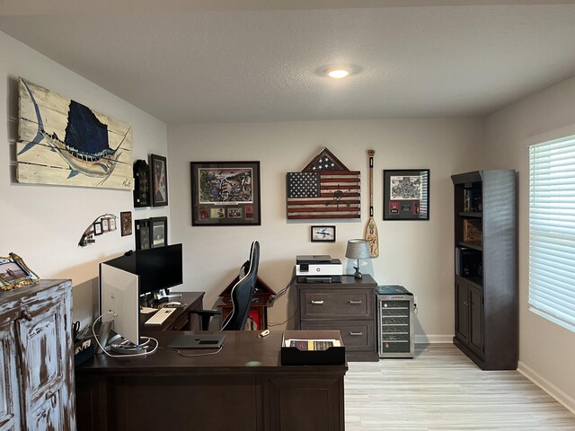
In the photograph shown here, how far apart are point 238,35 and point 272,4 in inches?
26.4

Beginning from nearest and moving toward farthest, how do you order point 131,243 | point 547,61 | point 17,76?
point 17,76 → point 547,61 → point 131,243

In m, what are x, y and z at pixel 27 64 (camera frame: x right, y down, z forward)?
(-1.47, -0.85, 2.08)

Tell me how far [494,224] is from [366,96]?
68.1 inches

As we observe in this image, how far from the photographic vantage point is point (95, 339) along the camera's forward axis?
7.42 feet

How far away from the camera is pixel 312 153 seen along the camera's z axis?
4277 mm

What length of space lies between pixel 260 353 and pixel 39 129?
5.90 feet

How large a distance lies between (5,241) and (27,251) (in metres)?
0.17

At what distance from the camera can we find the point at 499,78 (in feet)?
9.21

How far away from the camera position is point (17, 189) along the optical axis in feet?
6.47

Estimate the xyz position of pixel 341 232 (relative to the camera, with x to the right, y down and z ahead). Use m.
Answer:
(0.63, 0.19, 4.29)

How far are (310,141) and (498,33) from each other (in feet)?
7.95

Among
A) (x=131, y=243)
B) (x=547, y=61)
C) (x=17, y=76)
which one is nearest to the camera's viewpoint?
(x=17, y=76)

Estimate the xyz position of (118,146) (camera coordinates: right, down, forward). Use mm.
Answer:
(-1407, -571, 3062)

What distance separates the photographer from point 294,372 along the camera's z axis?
1.97m

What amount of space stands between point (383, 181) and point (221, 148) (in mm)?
1916

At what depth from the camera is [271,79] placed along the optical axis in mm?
2742

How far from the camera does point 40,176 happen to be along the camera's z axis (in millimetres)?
2113

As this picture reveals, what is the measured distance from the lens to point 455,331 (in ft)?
13.9

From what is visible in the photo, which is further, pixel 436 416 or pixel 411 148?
pixel 411 148

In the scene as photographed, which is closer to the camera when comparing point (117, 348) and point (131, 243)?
point (117, 348)

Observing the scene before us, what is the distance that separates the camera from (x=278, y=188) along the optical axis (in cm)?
430

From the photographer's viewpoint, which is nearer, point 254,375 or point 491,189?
point 254,375
